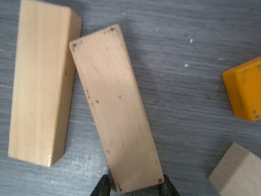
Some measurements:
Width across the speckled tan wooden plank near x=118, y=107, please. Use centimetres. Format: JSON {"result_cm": 3.0}
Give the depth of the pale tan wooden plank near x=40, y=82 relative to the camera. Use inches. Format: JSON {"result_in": 3.0}
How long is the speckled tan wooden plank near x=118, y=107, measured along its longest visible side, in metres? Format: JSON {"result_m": 0.088}
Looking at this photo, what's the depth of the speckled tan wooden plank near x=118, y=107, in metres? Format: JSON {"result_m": 0.077}
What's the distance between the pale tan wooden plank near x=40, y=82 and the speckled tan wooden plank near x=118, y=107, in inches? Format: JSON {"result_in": 1.8}
